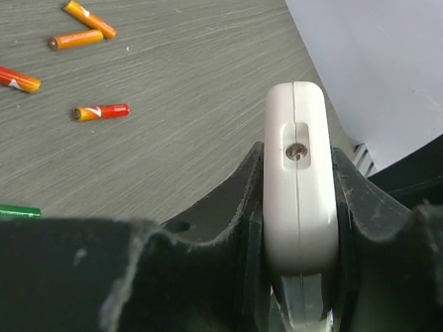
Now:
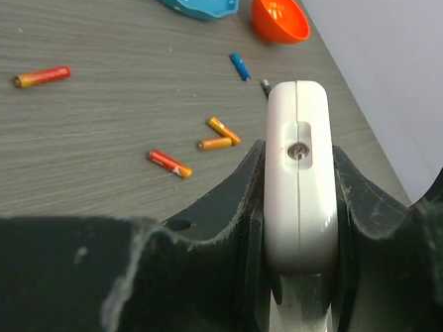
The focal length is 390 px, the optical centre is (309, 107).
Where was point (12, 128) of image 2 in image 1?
out of view
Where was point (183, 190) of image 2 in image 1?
[30, 110]
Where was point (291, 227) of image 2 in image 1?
moved
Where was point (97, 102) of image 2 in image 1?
out of view
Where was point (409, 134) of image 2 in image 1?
[329, 17]
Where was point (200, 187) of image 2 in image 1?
[58, 102]
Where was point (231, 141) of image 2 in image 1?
[102, 34]
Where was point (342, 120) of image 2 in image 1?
out of view
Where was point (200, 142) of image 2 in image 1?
[53, 38]
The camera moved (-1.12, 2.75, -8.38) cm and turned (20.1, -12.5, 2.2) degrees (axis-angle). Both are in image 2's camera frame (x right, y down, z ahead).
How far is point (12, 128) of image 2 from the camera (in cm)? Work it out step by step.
In image 1: out of view, so can't triangulate
Estimated depth ~ 28.5 cm
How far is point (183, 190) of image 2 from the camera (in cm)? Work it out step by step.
In image 1: (30, 110)
Lens distortion: small
Corrected for the turn = (30, 110) rotated by (-20.1, 12.5, -2.2) degrees = (133, 253)
Disparity in y = 253 - 190 = 63 px
Pixels from centre = 253 - 107 = 146 px
Depth = (focal length * move down - pixels from centre * move ahead) / disparity = (390 * 2.75 - 146 * (-8.38)) / 63 = (1072.5 - (-1223.48)) / 63 = 2295.98 / 63 = 36.4 cm
